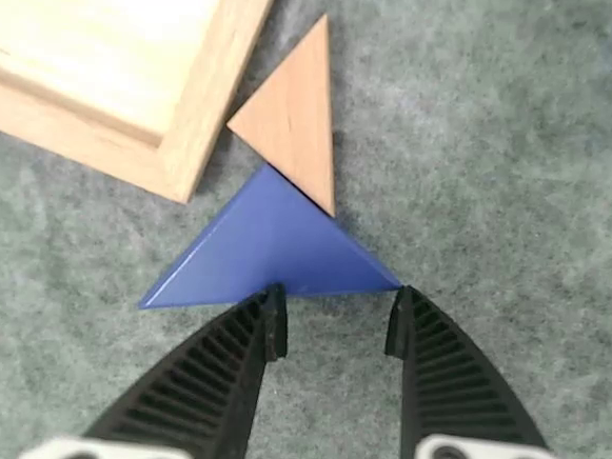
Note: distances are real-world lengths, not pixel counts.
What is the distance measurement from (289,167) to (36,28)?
66 millimetres

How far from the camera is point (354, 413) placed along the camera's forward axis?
0.440 ft

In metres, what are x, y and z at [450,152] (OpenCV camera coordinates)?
(0.039, -0.021, 0.125)

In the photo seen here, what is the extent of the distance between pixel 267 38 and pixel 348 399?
0.324ft

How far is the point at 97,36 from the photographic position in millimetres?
114

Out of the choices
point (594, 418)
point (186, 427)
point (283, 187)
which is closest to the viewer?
point (186, 427)

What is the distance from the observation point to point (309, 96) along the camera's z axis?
111 millimetres

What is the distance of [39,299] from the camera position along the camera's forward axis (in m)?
0.124

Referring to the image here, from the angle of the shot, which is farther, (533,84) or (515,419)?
(533,84)

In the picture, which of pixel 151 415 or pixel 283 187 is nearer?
pixel 151 415

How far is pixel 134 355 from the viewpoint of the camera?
127mm

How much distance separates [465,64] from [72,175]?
0.339 feet

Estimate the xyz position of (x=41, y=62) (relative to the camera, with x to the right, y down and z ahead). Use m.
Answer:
(-0.062, -0.039, 0.114)

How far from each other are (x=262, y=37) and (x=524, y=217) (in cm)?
8.4

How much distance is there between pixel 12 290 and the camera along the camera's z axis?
0.123m

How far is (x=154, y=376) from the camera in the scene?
0.088 meters

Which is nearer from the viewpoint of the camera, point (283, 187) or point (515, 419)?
point (515, 419)

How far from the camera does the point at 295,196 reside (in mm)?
113

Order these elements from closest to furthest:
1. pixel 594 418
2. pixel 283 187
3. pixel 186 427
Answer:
pixel 186 427 → pixel 283 187 → pixel 594 418

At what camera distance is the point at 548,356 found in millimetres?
135

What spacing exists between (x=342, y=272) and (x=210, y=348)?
3.8 cm

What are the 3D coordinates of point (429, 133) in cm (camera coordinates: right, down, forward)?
(3.3, -2.6, 12.4)
